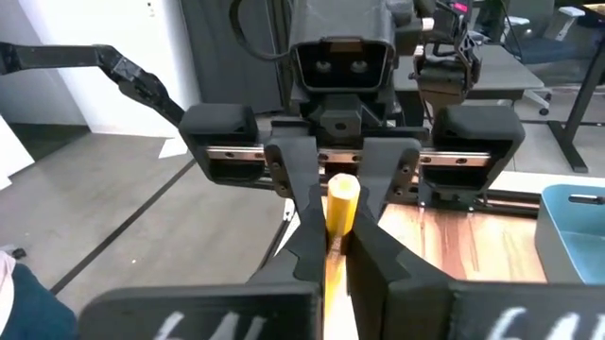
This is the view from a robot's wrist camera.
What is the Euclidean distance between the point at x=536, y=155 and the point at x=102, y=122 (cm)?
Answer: 413.9 centimetres
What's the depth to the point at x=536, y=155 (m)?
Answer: 2.266 metres
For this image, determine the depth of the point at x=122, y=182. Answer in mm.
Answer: 2567 millimetres
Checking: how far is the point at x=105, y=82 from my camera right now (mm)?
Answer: 3004 millimetres
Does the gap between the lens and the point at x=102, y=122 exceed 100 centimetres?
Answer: yes
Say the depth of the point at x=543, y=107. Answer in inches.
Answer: 108.6 inches
